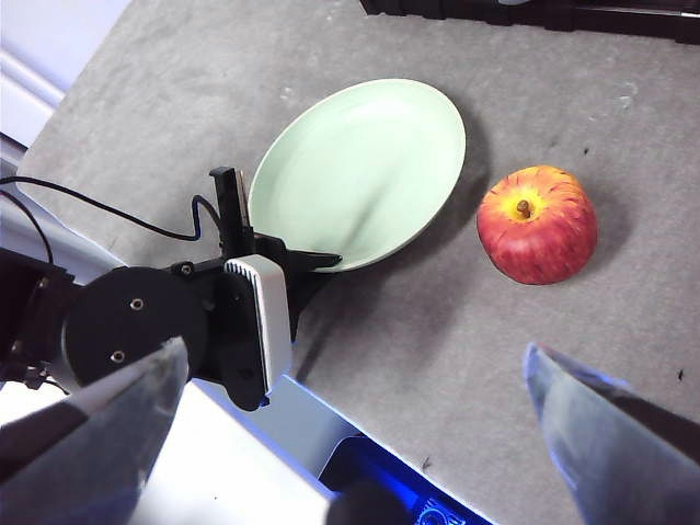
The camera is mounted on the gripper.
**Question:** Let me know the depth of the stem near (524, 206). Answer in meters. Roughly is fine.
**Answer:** 0.30 meters

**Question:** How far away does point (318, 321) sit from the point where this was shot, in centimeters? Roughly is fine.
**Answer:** 41 centimeters

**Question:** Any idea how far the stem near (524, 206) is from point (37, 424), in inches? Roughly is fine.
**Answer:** 11 inches

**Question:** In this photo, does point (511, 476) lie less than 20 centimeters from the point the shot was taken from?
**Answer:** No

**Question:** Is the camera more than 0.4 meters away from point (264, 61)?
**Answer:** Yes

